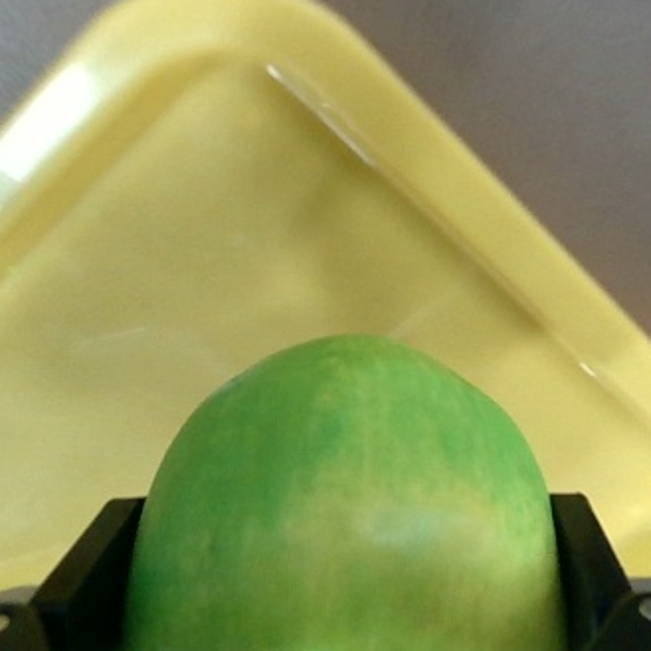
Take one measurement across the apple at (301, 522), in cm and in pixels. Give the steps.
True size ≈ 6.9 cm
Edge pixels: (141, 522), (553, 522)
Size in the image = 553 - 141 = 412 px
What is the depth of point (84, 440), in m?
0.23
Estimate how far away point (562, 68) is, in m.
0.18
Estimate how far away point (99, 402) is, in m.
0.23
